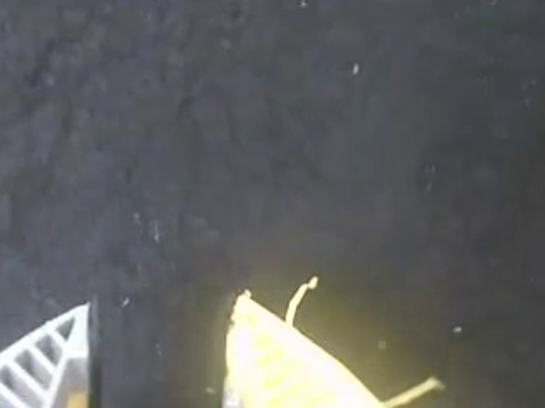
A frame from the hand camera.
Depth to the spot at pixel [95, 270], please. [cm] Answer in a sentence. The spot at pixel [95, 270] is at a depth of 15.8 cm.
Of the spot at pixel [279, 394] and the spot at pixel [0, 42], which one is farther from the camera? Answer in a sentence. Ranking the spot at pixel [0, 42] and the spot at pixel [279, 394] by depth, the farther comes out as the spot at pixel [0, 42].
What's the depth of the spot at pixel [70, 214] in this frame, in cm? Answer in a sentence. The spot at pixel [70, 214] has a depth from the camera of 16.0 cm.
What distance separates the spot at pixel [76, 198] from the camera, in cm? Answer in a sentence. The spot at pixel [76, 198] has a depth from the camera of 16.1 cm.
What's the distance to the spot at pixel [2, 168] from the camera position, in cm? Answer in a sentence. From the viewpoint of this photo, the spot at pixel [2, 168] is 16.1 cm away.
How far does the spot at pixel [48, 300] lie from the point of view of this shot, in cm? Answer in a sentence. From where the picture was taken, the spot at pixel [48, 300] is about 15.5 cm away.
